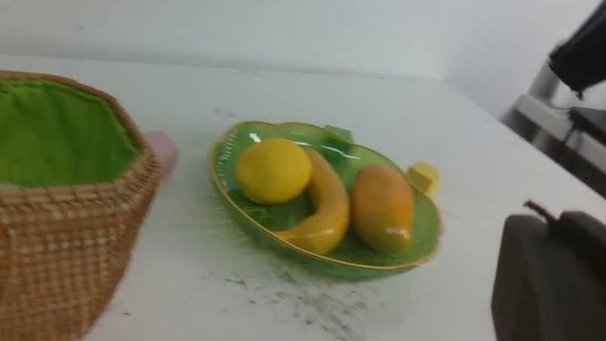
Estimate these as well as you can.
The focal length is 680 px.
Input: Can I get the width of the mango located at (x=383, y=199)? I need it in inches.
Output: Approx. 2.3 in.
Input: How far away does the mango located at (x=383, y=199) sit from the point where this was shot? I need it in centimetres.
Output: Approx. 63.4 cm.
